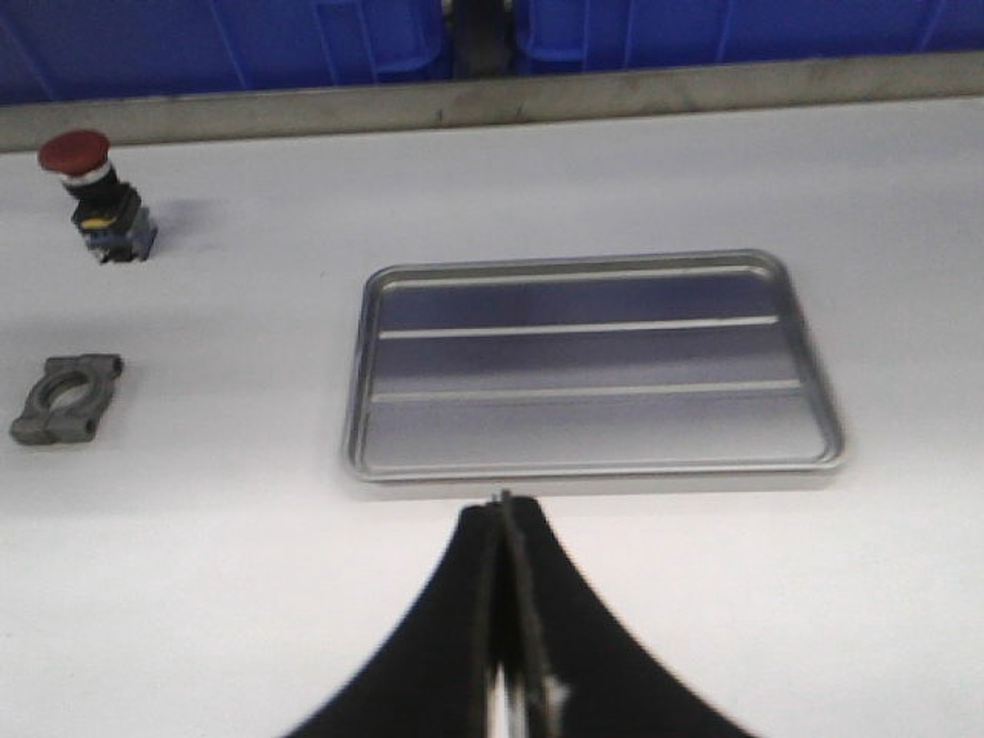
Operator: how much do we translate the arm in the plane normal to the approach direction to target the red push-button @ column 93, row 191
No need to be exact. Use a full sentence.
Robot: Pointing the fingers straight at the red push-button @ column 93, row 191 calls for a shift of 223 millimetres left and 6 millimetres up.
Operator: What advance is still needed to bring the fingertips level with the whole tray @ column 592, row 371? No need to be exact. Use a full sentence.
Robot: Moving straight along its axis, the tool tip reaches the level of the whole tray @ column 592, row 371 after 254 millimetres.
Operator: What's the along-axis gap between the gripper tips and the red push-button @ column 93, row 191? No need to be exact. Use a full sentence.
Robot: For the fingertips to be even with the red push-button @ column 93, row 191, the arm must advance 336 millimetres.
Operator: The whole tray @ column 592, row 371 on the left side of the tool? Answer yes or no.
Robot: no
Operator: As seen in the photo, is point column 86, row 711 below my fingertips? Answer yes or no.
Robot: Yes.
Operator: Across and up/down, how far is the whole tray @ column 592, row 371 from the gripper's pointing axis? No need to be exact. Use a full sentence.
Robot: To center the whole tray @ column 592, row 371 on the tool axis, the gripper moves 51 millimetres right and 71 millimetres down.
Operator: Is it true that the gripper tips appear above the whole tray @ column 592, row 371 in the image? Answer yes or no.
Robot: No.
